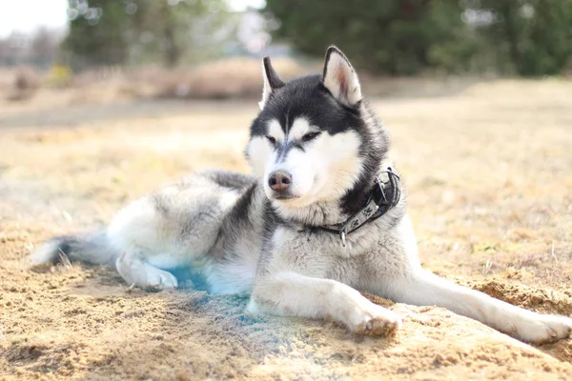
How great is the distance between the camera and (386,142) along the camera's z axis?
367 centimetres

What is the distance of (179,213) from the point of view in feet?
15.0

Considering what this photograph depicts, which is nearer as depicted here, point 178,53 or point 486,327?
point 486,327

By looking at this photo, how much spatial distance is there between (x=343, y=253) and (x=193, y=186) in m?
1.85

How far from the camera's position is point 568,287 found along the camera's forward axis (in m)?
3.77

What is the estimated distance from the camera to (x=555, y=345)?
2967 mm

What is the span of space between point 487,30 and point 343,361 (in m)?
20.6

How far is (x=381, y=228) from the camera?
3.52 meters

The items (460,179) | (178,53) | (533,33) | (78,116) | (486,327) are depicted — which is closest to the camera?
(486,327)

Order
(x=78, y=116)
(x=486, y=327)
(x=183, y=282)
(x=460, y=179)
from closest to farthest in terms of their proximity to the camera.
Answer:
1. (x=486, y=327)
2. (x=183, y=282)
3. (x=460, y=179)
4. (x=78, y=116)

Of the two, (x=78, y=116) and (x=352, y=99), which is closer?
(x=352, y=99)

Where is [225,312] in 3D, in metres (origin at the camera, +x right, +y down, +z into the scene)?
(-0.36, 0.72, 3.43)

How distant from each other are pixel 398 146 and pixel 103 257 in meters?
6.50

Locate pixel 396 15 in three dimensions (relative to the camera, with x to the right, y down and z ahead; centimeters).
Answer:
(406, -645, 2147)

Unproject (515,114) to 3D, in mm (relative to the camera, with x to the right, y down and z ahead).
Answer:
(5004, -1654, 12703)

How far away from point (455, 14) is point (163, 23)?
1448 centimetres

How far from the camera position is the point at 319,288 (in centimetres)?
315

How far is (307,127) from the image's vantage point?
3371 mm

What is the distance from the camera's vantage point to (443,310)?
10.7ft

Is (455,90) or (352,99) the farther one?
(455,90)

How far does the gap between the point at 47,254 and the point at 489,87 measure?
626 inches

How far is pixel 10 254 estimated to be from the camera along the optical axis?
4.82m

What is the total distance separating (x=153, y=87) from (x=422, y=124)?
12.8 m
